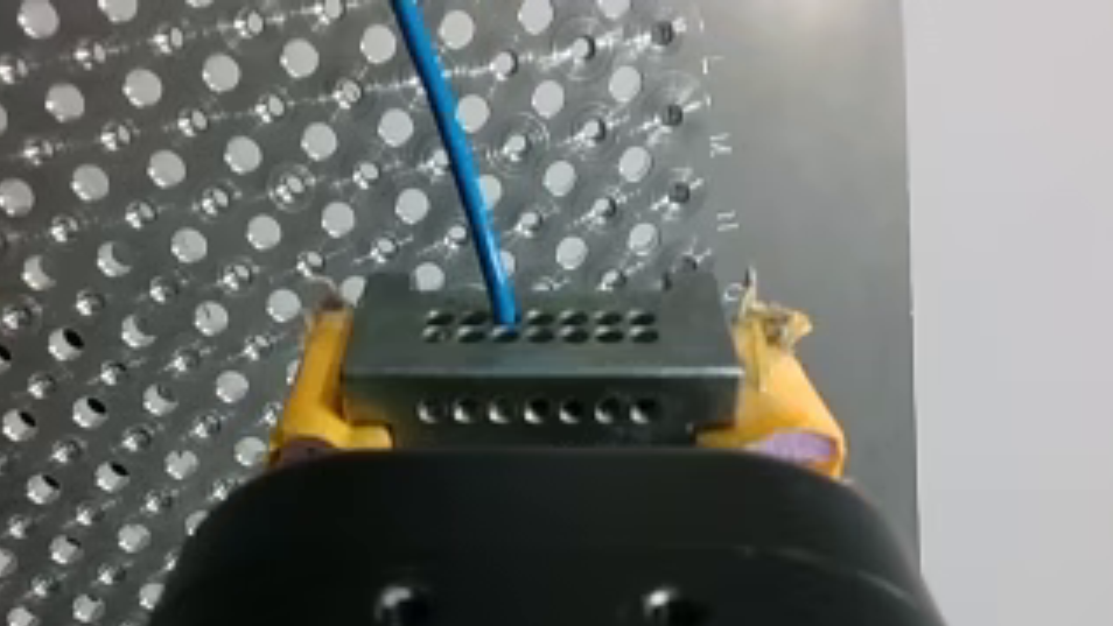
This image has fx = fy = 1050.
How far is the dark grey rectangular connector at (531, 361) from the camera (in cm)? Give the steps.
Real span ≈ 4.7 cm
Edge pixels: (344, 361), (736, 361)
Span in pixels = 736 − 344 = 392 px
Depth = focal length × real span ÷ span in pixels = 1050 × 4.7 ÷ 392 = 12.6 cm
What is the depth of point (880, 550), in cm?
8.1
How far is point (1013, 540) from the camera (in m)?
0.332
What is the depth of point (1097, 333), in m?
0.308
